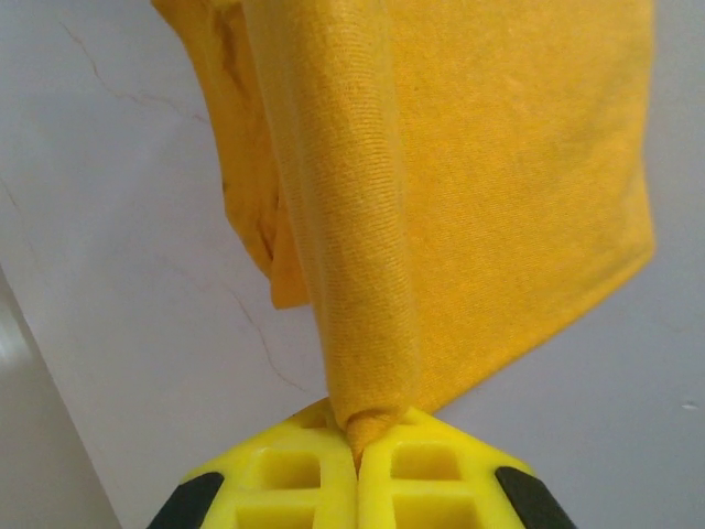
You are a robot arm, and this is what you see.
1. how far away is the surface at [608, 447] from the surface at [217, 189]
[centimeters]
28.5 centimeters
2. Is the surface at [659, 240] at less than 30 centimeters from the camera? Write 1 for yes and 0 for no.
1
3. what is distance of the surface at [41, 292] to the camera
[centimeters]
41.4 centimeters
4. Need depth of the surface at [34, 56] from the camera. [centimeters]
33.0 centimeters
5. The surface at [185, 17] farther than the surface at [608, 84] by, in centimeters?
7.4 centimeters
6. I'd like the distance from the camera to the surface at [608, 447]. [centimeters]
23.7 centimeters
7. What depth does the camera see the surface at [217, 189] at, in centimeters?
29.5 centimeters
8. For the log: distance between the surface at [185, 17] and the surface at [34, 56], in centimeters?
16.0 centimeters
